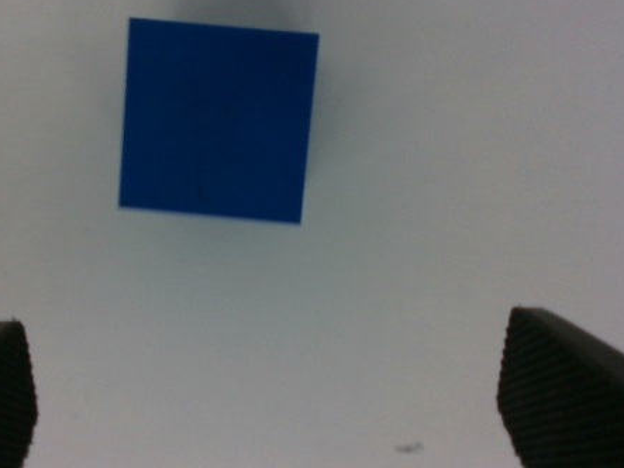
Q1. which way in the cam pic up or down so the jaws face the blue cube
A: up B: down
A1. A

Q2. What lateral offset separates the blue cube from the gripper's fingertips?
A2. left 0.5 inches

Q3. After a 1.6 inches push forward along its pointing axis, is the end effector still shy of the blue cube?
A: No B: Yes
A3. B

